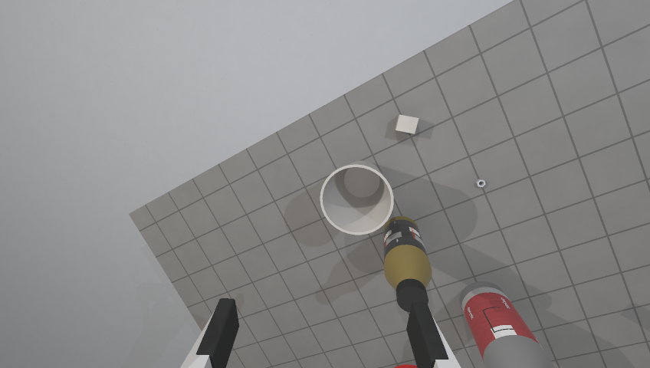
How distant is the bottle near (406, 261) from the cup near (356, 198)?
5.4 inches.
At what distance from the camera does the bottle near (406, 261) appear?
11.9 inches.
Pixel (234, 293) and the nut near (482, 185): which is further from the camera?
Pixel (234, 293).
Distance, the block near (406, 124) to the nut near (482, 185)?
5.4 inches.
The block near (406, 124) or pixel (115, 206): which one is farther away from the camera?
Pixel (115, 206).
